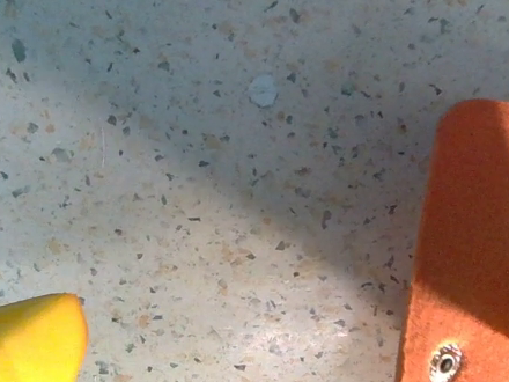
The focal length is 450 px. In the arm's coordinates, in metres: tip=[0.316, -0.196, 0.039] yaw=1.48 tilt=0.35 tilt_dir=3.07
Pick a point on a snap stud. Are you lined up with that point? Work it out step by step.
Snap stud: at (447, 361)
Spot straight below the gripper: (307, 272)
Gap right in the picture ~ 0.028 m
Gap up in the picture ~ -0.006 m
Picture right, in the arm's axes = (cos(yaw), sin(yaw)) = (cos(1.48), sin(1.48)) = (0.091, 0.996)
Picture up, in the arm's axes = (-sin(yaw), cos(yaw)) = (-0.996, 0.091)
Move = gap right * picture right + gap up * picture up = 0.028 * (0.091, 0.996) + (-0.006) * (-0.996, 0.091) = (0.009, 0.027) m
New position = tip + move = (0.316, -0.196) + (0.009, 0.027) = (0.325, -0.169) m
Length of the move = sqrt(0.009**2 + 0.027**2) = 0.028 m
Lined up (within 0.02 m)? 0.028 >= 0.02, so no
